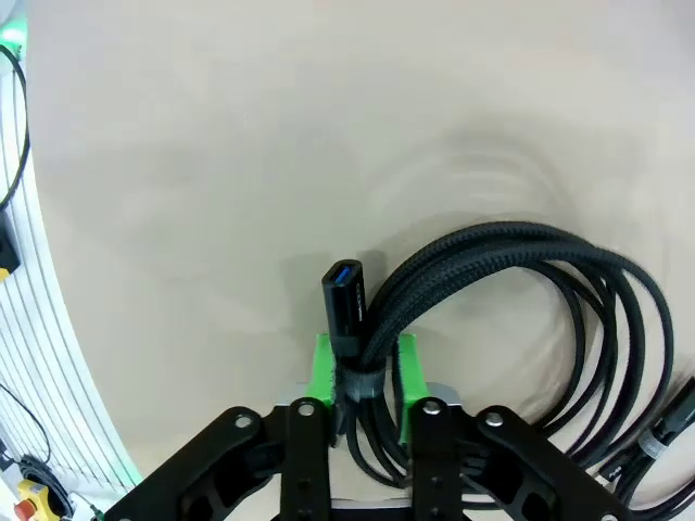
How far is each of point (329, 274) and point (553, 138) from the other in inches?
3.70

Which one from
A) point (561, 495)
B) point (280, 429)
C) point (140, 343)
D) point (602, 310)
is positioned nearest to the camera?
point (561, 495)

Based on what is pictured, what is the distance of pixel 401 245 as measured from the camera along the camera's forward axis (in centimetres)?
14.4

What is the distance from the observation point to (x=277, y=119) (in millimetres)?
130

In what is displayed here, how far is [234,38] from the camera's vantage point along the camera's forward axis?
120 millimetres

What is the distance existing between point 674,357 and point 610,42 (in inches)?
6.23

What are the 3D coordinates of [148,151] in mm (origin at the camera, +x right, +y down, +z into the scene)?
(-80, -47, 137)

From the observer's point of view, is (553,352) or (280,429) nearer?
(280,429)

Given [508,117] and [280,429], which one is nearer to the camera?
[280,429]

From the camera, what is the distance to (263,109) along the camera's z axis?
12.9 cm

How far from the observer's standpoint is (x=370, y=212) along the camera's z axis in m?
0.141

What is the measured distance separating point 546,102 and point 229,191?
0.122 m

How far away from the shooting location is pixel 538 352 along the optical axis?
0.513 feet

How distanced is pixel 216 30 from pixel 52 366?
0.477m

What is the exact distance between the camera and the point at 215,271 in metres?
0.155

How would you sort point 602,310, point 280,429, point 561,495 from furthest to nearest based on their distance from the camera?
1. point 602,310
2. point 280,429
3. point 561,495

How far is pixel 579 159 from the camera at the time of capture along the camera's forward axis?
0.412ft

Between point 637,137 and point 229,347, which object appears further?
point 229,347

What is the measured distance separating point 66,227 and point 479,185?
7.19 inches

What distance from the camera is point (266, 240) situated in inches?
5.81

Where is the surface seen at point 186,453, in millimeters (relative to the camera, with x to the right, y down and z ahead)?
(-41, 46, 86)

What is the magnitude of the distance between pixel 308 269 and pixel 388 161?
2.00 inches

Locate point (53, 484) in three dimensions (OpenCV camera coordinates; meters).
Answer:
(-0.544, 0.394, 0.491)
